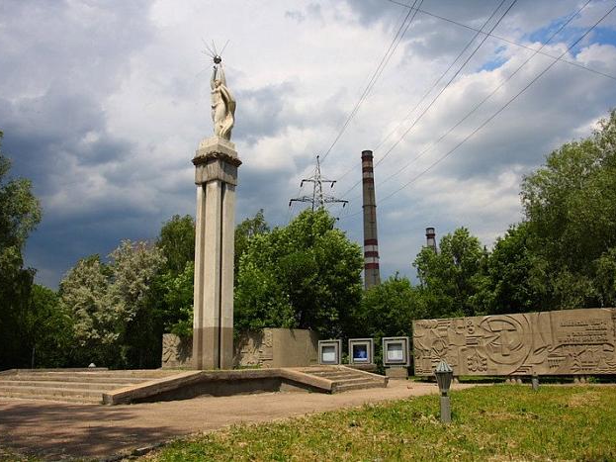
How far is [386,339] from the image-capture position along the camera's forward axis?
987 inches

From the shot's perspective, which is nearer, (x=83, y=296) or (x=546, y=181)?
(x=546, y=181)

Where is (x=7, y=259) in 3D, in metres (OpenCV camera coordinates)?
(-13.31, 1.27, 23.23)

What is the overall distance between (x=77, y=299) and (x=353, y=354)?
1820 cm

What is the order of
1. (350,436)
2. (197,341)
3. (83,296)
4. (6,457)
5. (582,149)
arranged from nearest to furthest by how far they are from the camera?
1. (6,457)
2. (350,436)
3. (197,341)
4. (582,149)
5. (83,296)

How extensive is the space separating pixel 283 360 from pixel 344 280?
21.4ft

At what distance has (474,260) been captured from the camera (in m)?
33.5

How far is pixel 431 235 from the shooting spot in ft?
178

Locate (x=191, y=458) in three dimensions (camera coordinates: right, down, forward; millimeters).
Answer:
(-1402, 2735, 6256)

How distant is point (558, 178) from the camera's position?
23.6 meters

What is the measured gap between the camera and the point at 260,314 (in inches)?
1060

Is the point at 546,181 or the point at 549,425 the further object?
the point at 546,181

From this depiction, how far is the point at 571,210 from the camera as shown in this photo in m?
20.8

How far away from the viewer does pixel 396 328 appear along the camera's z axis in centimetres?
3163

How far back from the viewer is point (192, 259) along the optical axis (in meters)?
40.2

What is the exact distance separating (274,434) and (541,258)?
19389 millimetres

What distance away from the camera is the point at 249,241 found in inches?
1305

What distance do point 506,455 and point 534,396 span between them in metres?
7.52

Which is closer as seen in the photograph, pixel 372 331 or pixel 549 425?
pixel 549 425

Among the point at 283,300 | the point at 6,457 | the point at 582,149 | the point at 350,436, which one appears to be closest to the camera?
the point at 6,457

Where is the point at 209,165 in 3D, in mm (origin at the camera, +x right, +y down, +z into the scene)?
(-3603, -2377, 18967)

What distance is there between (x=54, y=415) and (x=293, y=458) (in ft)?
20.0

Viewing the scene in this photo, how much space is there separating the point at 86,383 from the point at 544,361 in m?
15.5
